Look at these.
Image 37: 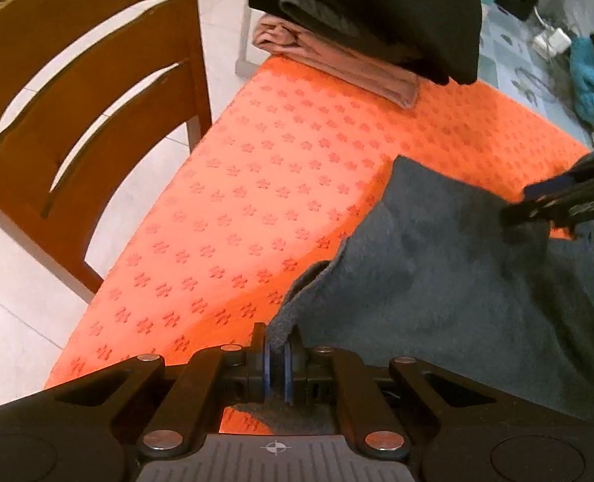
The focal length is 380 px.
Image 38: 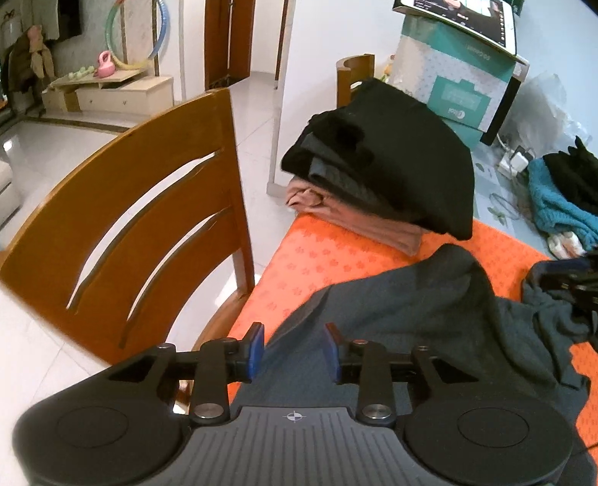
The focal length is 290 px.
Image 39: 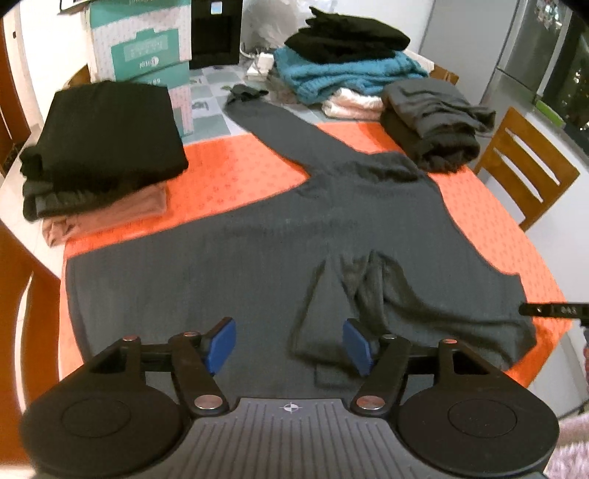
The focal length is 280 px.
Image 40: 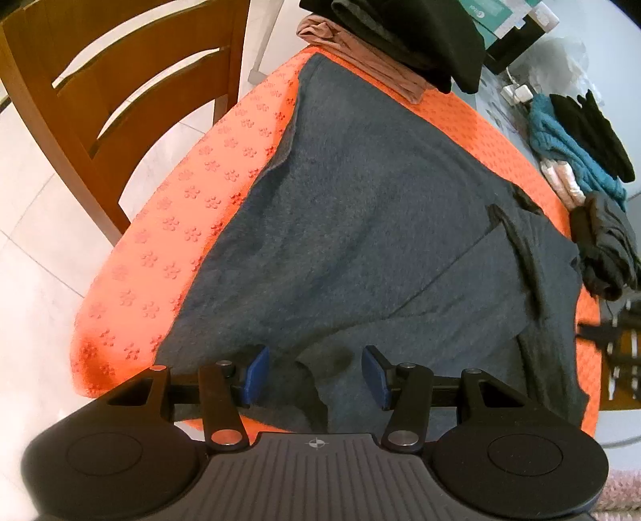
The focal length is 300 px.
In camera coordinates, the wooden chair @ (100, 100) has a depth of 0.240 m.
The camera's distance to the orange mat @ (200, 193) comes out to 0.197 m.
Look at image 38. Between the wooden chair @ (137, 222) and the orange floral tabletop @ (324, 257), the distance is 0.266 m.
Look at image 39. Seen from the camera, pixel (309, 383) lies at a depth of 0.242 m.
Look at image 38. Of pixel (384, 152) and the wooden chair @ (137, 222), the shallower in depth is pixel (384, 152).
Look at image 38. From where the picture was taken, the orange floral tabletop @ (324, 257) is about 0.355 m away.
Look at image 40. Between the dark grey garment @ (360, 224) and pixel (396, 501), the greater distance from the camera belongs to the dark grey garment @ (360, 224).
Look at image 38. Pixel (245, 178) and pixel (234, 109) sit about 1.102 m from each other.
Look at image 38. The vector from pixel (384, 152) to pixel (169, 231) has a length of 0.334 m.
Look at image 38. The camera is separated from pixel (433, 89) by 0.348 m.
